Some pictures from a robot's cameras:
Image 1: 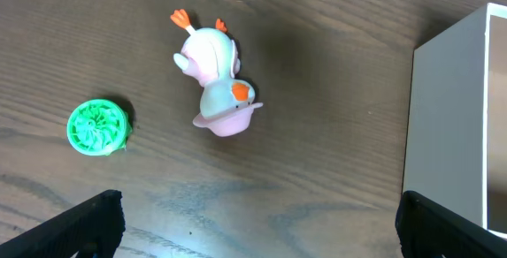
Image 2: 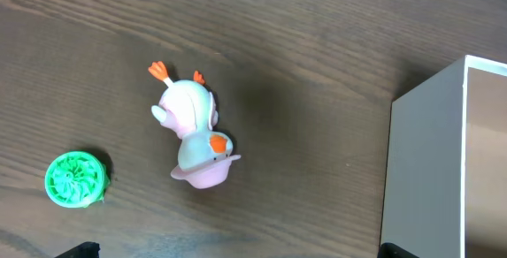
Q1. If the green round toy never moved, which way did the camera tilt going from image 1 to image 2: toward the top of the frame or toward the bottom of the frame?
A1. Toward the top of the frame.

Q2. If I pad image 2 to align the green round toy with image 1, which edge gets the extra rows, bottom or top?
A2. Bottom.

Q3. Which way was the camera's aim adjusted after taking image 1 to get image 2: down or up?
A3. Up.

